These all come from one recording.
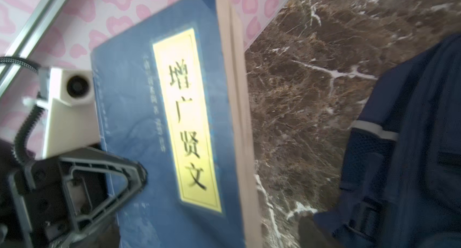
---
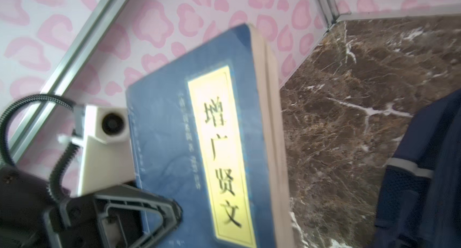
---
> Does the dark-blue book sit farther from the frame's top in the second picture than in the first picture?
Yes
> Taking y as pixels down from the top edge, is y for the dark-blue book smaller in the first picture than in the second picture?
Yes
